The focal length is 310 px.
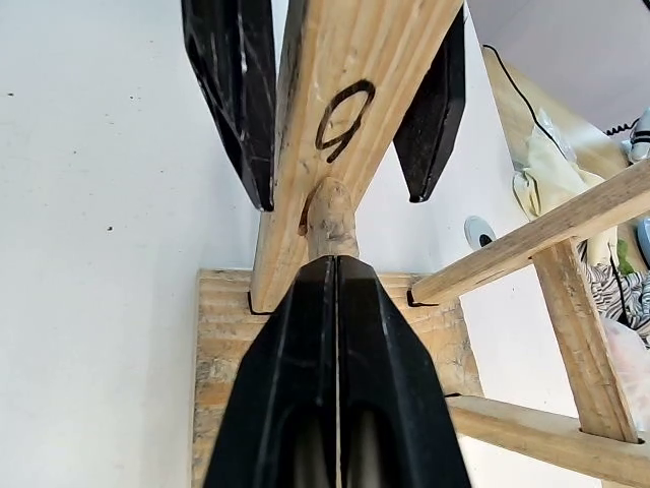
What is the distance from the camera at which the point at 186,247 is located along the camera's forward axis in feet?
0.715

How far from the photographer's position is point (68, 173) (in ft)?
0.663

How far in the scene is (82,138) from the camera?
8.42 inches

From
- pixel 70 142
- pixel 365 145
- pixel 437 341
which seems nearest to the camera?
pixel 365 145

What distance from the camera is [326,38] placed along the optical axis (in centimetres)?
7.3

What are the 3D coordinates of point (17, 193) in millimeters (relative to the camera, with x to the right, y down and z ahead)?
(-191, -37, 185)

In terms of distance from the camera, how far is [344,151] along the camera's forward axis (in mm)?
104

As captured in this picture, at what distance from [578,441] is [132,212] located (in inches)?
12.12

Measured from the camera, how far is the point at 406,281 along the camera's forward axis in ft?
0.981

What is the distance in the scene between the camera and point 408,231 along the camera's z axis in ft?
1.111

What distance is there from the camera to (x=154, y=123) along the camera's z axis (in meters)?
0.242

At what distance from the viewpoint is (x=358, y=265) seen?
0.283 feet

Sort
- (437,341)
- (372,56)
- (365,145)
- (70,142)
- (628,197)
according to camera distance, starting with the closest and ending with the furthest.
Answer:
(372,56)
(365,145)
(628,197)
(70,142)
(437,341)

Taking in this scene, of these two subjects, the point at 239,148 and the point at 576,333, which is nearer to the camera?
the point at 239,148

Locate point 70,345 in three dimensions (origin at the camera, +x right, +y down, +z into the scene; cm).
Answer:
(-14.5, 5.0, 17.1)

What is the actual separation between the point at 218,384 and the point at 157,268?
0.281ft

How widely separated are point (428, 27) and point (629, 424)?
214 mm

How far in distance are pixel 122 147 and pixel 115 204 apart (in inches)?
1.85

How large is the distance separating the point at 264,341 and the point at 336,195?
2.48 inches

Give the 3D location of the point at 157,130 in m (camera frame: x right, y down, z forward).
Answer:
(-0.135, -0.097, 0.241)

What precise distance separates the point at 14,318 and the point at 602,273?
71.8 centimetres

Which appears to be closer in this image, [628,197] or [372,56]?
[372,56]
